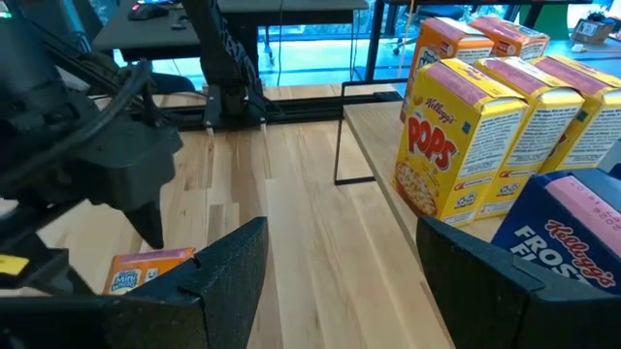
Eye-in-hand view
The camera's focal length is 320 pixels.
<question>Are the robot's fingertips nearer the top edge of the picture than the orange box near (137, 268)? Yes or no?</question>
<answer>yes</answer>
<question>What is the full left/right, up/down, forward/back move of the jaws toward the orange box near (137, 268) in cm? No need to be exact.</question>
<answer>left by 16 centimeters, down by 11 centimeters, forward by 12 centimeters</answer>
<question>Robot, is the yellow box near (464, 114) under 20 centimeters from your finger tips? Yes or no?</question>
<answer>yes</answer>
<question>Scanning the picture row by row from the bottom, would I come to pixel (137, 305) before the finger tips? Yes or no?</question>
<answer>yes</answer>
